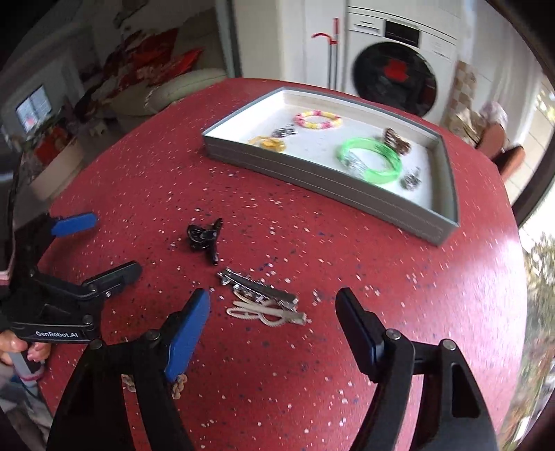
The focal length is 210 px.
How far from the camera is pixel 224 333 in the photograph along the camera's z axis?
0.14 m

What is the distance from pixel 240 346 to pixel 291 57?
1.28 meters

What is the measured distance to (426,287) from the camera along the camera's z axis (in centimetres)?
14.4

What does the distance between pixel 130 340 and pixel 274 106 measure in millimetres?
386

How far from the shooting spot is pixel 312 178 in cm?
19.3

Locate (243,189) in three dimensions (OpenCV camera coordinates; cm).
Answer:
(-2.9, -5.0, 21.7)

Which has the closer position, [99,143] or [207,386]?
[207,386]

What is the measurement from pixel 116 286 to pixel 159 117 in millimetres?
435

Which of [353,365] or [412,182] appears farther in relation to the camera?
[412,182]

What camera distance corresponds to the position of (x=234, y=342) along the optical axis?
0.13m

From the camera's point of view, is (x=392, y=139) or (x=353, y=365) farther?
(x=392, y=139)

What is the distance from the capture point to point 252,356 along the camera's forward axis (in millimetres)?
129

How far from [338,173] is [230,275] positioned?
0.12m

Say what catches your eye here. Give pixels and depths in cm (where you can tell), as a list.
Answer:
- grey tray (312, 180): 19.7 cm
- pink-yellow bead bracelet (317, 120)
- black hair clip (205, 238): 16.5 cm
- beaded chain (177, 383)
- green bangle (371, 160)
- brown clip (397, 141): 24.2 cm

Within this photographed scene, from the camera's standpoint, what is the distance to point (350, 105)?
0.29m

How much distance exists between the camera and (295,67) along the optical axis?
3.048ft

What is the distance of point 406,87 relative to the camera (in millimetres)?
757

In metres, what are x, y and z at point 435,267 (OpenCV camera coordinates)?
(0.151, 0.028, 0.152)
